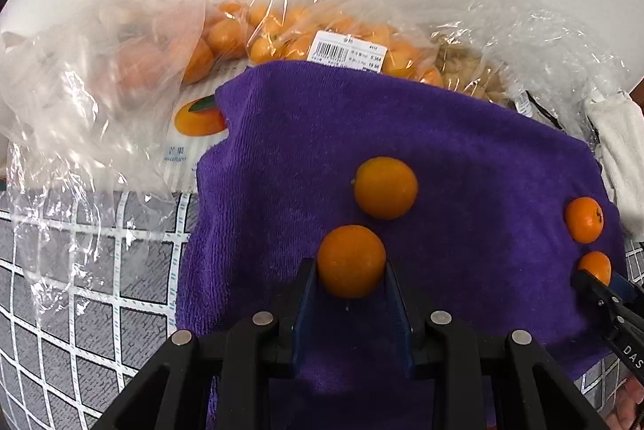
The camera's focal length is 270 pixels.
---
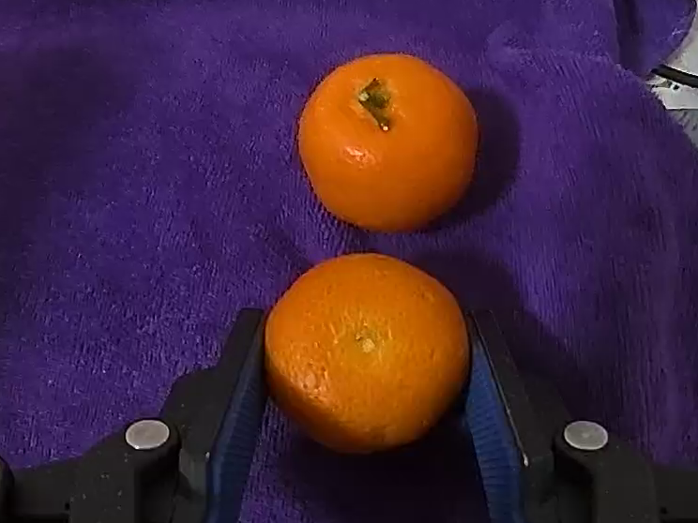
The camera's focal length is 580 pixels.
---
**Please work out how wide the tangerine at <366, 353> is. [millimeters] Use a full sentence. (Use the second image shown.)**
The real width of the tangerine at <366, 353> is roughly 38 mm.

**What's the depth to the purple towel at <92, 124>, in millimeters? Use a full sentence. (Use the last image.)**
Seen from the camera, the purple towel at <92, 124> lies at a depth of 173 mm.

